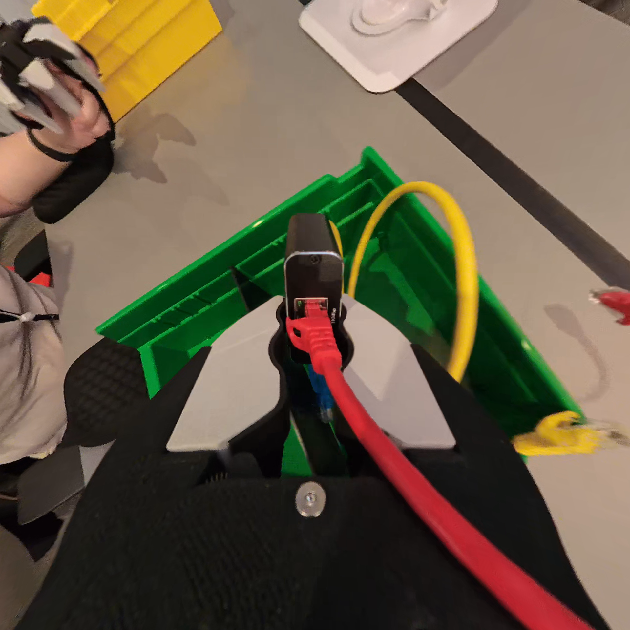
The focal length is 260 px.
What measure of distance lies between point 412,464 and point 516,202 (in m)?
0.287

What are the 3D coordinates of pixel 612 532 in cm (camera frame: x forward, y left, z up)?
(18.2, -20.4, -15.0)

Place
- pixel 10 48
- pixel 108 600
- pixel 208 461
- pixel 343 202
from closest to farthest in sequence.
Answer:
pixel 108 600, pixel 208 461, pixel 343 202, pixel 10 48

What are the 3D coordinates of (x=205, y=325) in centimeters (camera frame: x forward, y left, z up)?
(29.3, 12.1, -1.2)

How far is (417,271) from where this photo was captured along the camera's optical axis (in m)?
0.221

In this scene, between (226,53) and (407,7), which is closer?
(407,7)

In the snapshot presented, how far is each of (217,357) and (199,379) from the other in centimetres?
1.1

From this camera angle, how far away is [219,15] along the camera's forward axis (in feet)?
1.510

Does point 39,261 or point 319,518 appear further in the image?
point 39,261

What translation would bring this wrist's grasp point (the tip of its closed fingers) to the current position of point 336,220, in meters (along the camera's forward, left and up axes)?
(0.083, -0.020, 0.075)

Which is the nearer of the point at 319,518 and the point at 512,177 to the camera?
the point at 319,518

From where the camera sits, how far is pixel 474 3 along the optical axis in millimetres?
302

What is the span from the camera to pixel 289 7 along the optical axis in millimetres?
407

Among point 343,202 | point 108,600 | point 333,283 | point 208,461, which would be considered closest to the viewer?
point 108,600

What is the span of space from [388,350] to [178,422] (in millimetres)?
67

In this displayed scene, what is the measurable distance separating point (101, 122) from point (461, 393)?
52.6 cm

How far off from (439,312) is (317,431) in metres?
0.138

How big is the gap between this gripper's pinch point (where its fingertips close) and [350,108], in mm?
316

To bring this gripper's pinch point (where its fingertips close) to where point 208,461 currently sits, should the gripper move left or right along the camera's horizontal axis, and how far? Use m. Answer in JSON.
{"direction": "left", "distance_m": 0.023}

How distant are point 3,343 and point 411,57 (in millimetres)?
737

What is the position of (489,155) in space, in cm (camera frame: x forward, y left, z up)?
(26.5, -17.5, 16.0)

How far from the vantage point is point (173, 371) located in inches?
11.42

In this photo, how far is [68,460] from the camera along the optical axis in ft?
1.598

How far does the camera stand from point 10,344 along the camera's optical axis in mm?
451

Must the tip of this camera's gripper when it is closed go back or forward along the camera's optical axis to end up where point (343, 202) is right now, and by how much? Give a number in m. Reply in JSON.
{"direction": "forward", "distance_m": 0.068}

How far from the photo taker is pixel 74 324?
40.3 centimetres

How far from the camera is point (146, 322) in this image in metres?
0.252
